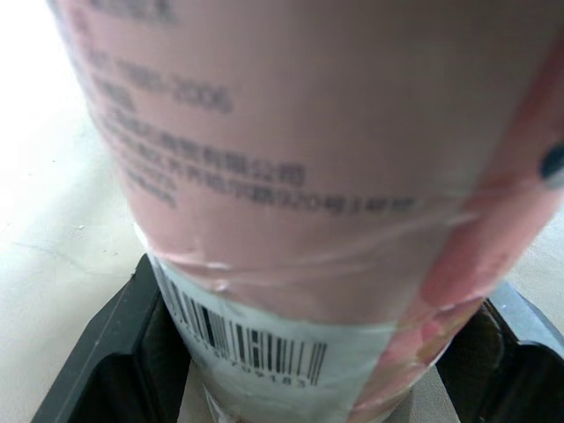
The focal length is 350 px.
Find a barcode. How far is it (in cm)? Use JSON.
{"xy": [251, 343], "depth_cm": 5.3}
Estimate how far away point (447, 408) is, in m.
0.079
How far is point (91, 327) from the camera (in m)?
0.062
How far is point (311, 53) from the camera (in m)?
0.035
